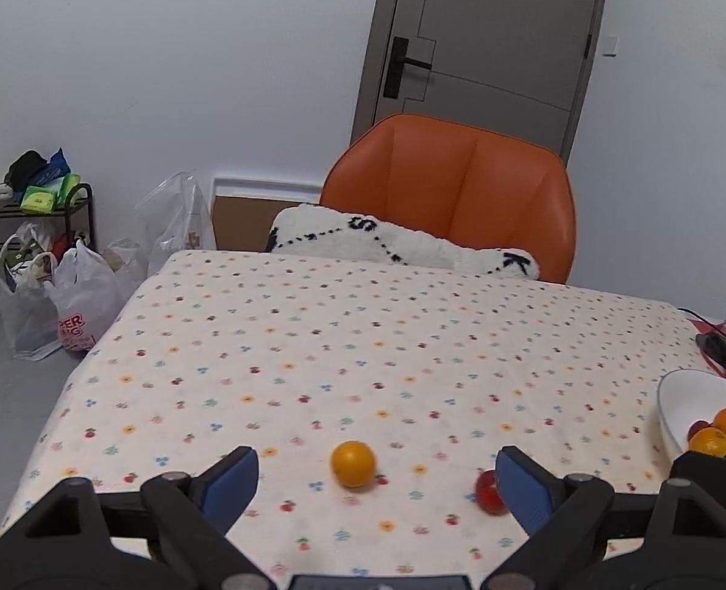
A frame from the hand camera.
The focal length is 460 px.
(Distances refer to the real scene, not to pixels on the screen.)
point-to-point distance pixel (7, 271)–pixel (704, 122) - 2.29 m.
pixel (248, 103) distance to camera - 1.52 m.
pixel (107, 52) depth value - 1.33 m.
